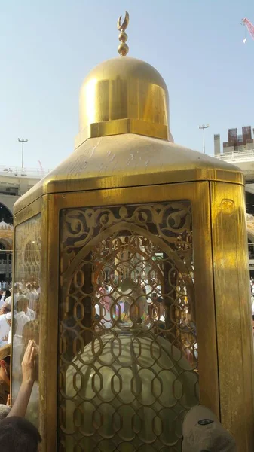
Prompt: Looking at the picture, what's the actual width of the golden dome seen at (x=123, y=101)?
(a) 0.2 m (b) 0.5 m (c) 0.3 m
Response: b

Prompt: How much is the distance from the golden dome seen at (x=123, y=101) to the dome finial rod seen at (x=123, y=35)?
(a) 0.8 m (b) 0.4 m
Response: b

